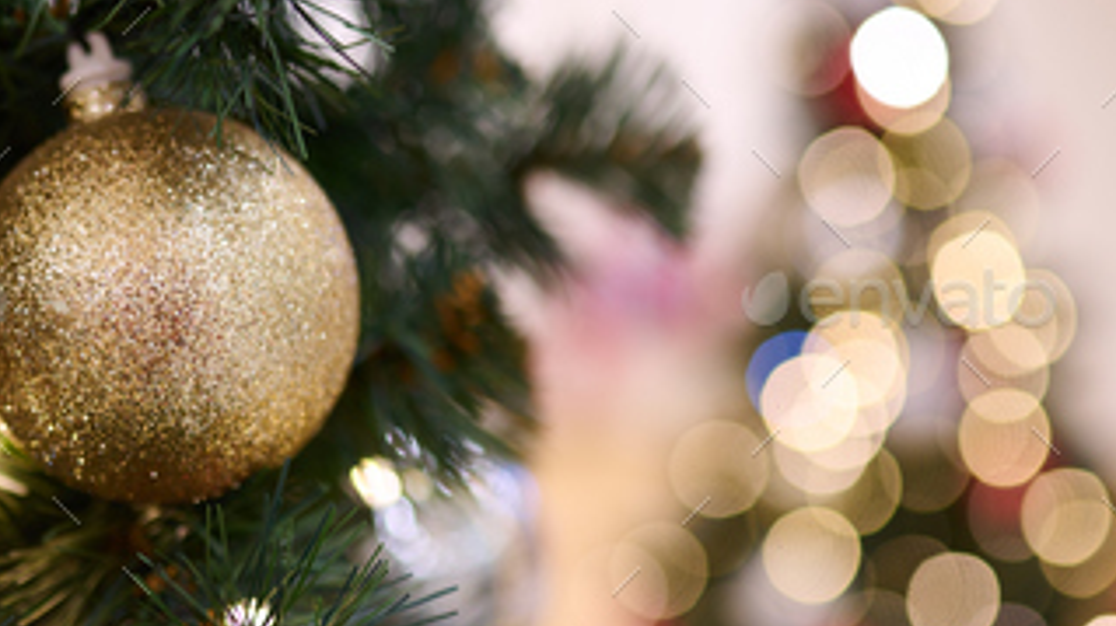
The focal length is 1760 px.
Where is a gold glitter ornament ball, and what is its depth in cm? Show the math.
Location: (159, 306)
Opposite edges: (1, 187), (320, 424)
Span in the image = √((320 - 1)² + (424 - 187)²) = 397 px
Physical span ≈ 7.0 cm
Depth = focal length × physical span / span in the image = 1760 × 7.0 / 397 = 31.0 cm
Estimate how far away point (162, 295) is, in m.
0.307
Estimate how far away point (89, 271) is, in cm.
30.6
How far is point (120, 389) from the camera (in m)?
0.309
